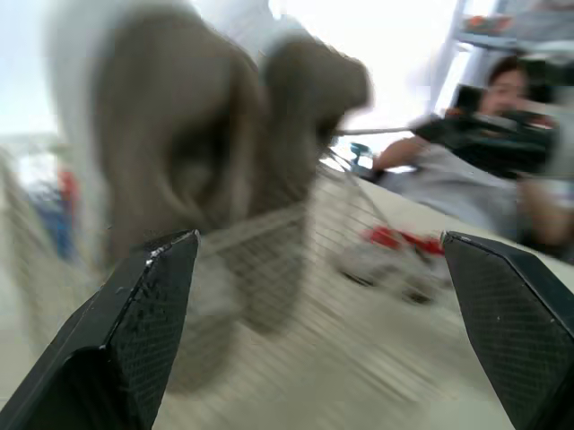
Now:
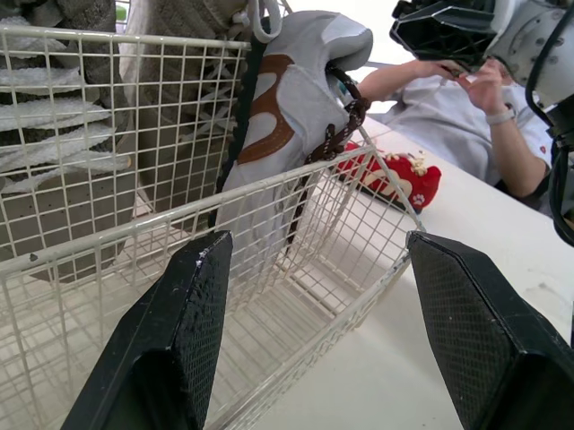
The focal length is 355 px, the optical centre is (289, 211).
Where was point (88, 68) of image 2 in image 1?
hidden
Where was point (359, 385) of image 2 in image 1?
out of view
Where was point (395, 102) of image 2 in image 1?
[413, 168]
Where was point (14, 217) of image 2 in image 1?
hidden
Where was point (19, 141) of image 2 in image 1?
hidden
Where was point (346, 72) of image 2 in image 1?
moved
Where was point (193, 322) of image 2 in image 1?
on the gripper
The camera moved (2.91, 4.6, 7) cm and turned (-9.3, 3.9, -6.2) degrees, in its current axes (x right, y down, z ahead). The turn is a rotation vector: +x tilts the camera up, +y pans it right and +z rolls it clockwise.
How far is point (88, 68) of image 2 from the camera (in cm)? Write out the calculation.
Match in image 1: hidden, so can't triangulate
Estimated depth ≈ 16.1 cm
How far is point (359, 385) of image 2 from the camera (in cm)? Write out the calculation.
Match in image 1: out of view, so can't triangulate
Estimated depth ≈ 26.4 cm
